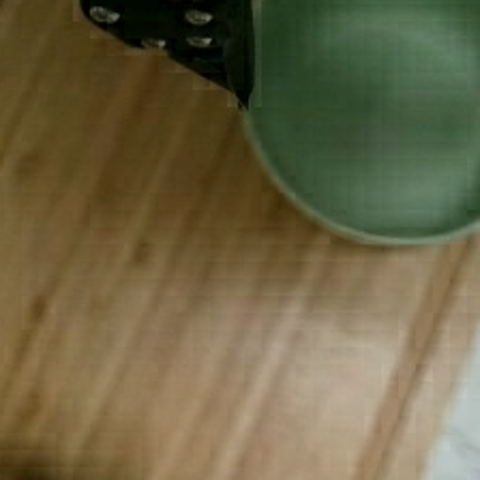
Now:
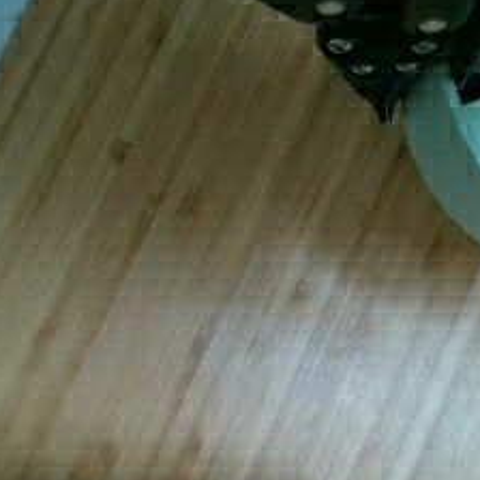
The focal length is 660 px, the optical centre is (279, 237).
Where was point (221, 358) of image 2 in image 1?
[61, 321]
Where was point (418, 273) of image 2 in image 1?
[257, 238]
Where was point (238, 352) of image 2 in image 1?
[78, 315]
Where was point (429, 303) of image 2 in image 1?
[268, 268]
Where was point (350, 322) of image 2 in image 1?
[189, 287]
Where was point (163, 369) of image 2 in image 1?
[3, 331]
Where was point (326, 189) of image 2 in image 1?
[169, 153]
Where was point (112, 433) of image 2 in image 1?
out of view
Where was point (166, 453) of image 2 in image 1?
[5, 413]
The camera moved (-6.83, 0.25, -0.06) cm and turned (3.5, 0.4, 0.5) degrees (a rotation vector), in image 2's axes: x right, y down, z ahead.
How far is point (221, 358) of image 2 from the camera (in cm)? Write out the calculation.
Match in image 1: (61, 321)
Lens distortion: small
Without the rotation = (61, 321) rotated by (-3.5, -0.4, -0.5) degrees = (55, 365)
Parallax in x = 55 - 221 = -166 px
Pixels from centre = 55 - 279 = -224 px
Depth = (focal length * move right - pixels from centre * move ahead) / parallax = (660 * (-6.83) - (-224) * (-0.06)) / (-166) = (-4507.8 - 13.44) / (-166) = -4521.24 / (-166) = 27.2 cm
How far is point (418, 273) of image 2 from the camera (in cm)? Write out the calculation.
Match in image 1: (257, 238)
Lens distortion: small
Without the rotation = (257, 238) rotated by (-3.5, -0.4, -0.5) degrees = (253, 279)
Parallax in x = 253 - 418 = -165 px
Pixels from centre = 253 - 279 = -26 px
Depth = (focal length * move right - pixels from centre * move ahead) / parallax = (660 * (-6.83) - (-26) * (-0.06)) / (-165) = (-4507.8 - 1.56) / (-165) = -4509.36 / (-165) = 27.3 cm
